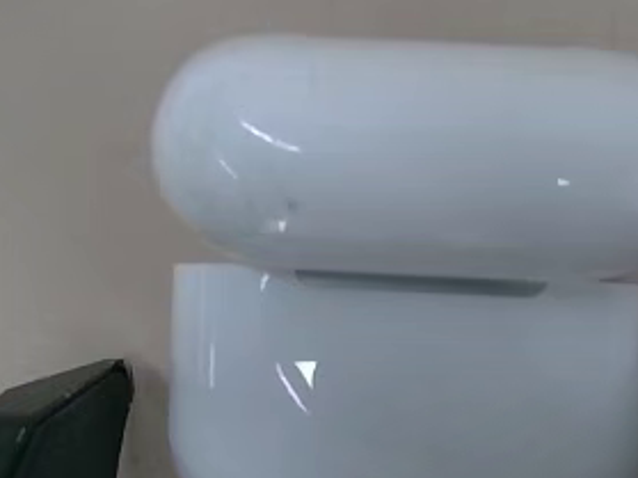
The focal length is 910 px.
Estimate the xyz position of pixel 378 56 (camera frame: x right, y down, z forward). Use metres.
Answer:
(0.005, -0.015, 0.077)

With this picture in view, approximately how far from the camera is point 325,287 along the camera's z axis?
84 millimetres

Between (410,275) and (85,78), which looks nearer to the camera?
(410,275)

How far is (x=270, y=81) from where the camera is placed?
0.246 ft

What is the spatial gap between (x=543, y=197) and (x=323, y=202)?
0.017 meters

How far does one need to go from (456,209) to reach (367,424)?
0.023 meters

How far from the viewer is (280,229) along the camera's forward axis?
75 mm

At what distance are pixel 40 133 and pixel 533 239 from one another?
59 millimetres

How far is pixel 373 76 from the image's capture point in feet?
0.244

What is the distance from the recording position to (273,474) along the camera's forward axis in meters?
0.083

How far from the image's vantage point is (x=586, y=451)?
0.081 meters

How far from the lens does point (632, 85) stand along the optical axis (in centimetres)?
7.4

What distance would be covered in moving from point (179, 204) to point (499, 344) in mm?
32

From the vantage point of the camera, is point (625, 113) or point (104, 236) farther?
point (104, 236)

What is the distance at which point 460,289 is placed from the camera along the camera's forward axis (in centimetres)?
8.3

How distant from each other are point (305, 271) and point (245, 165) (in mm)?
15

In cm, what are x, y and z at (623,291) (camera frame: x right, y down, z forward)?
(2.9, 0.5, 8.5)

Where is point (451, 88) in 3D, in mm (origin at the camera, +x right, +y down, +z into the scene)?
(11, -12, 73)

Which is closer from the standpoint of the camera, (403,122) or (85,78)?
(403,122)

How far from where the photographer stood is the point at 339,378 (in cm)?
8.3

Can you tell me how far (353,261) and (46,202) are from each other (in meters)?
0.042
